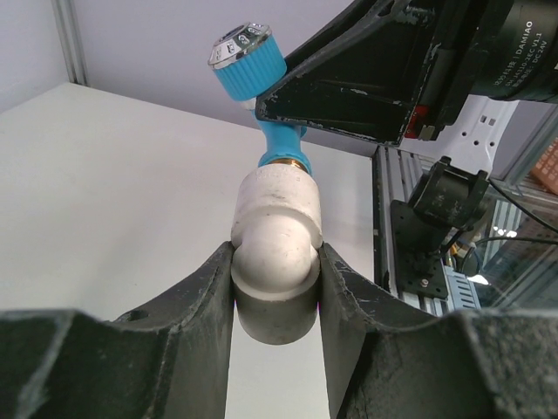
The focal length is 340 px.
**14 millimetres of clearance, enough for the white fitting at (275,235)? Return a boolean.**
False

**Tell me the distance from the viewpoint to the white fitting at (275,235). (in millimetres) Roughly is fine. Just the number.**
121

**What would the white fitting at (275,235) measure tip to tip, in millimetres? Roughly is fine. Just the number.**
70

